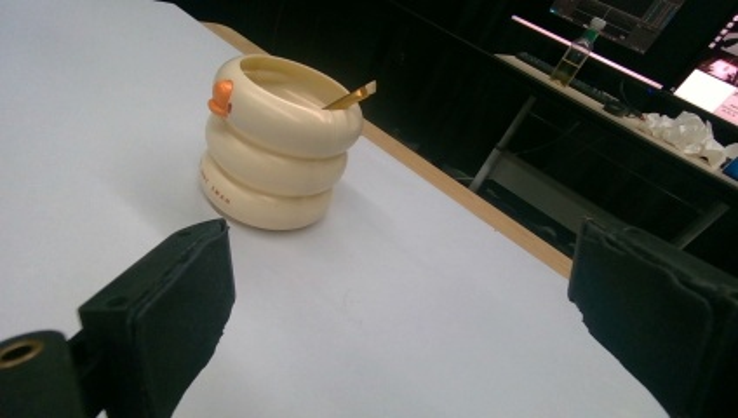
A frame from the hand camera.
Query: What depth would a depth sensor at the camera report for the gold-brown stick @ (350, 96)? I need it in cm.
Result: Approximately 25 cm.
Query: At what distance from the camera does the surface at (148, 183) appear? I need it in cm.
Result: Approximately 27 cm.
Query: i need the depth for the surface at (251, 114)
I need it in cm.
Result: Approximately 22 cm.
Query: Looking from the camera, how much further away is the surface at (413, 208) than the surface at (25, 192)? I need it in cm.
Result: Approximately 16 cm.
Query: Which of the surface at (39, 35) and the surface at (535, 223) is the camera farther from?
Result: The surface at (535, 223).
